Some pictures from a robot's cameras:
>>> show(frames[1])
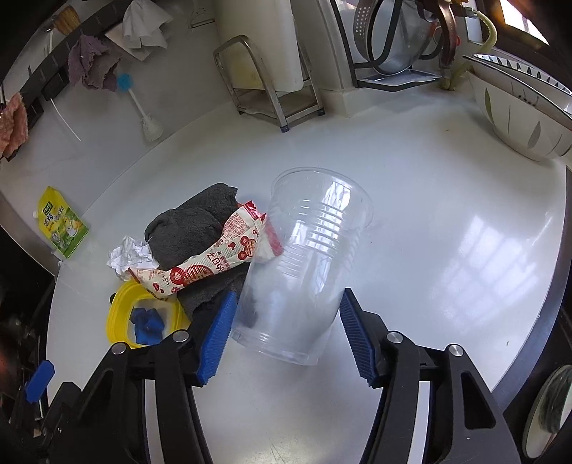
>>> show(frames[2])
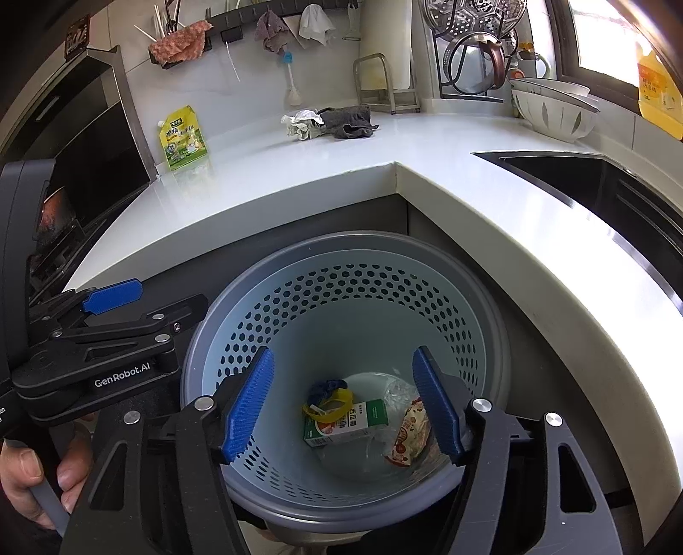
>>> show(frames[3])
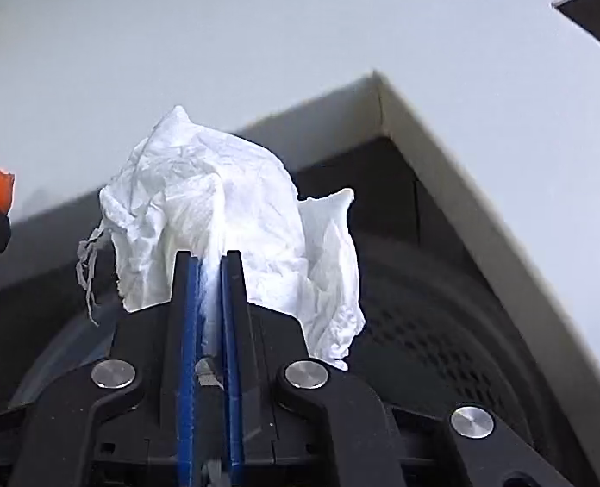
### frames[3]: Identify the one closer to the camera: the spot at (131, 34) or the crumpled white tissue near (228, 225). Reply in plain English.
Measured from the camera, the closer of the spot at (131, 34) and the crumpled white tissue near (228, 225) is the crumpled white tissue near (228, 225).

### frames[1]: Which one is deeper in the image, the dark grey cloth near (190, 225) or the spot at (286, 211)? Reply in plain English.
Of the spot at (286, 211) and the dark grey cloth near (190, 225), the more distant from the viewpoint is the dark grey cloth near (190, 225).

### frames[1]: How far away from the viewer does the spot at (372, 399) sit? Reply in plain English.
The z-distance from the camera to the spot at (372, 399) is 3.7 inches.

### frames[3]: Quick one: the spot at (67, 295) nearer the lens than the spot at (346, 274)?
No.

